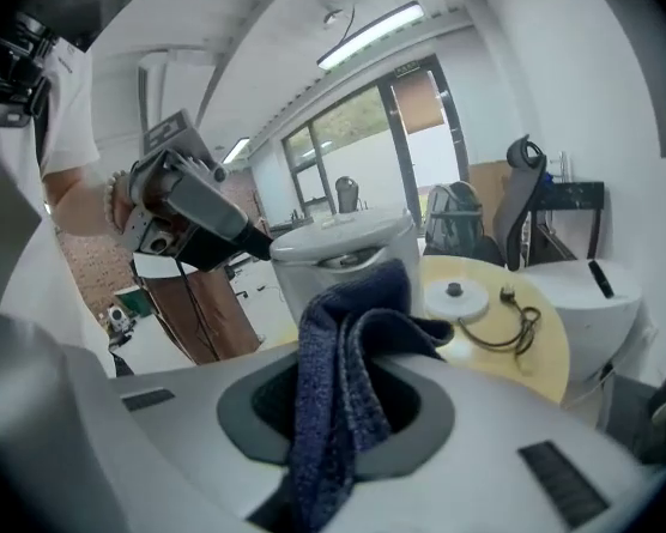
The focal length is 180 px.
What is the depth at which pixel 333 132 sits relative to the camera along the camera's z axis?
2771 millimetres

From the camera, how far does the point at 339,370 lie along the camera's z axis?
70 mm

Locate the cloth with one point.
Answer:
[339, 376]

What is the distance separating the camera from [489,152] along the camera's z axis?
1382 mm

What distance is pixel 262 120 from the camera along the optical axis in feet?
9.289

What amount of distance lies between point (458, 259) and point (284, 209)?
13.648 ft

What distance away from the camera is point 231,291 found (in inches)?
40.91

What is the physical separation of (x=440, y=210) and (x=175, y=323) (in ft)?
5.280

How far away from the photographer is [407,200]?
2.571 m

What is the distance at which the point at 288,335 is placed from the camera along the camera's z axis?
39.8 centimetres

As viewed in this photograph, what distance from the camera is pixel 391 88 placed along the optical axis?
1820 millimetres

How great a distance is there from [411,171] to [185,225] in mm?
2882

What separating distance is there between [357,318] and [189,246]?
189 mm

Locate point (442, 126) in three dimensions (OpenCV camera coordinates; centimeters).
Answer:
(147.3, -184.6, 175.6)

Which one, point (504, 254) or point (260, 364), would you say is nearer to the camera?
point (260, 364)

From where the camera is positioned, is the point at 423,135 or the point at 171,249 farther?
the point at 423,135

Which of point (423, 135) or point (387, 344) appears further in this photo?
point (423, 135)

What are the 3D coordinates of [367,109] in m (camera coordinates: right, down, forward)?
(0.537, -2.477, 2.219)
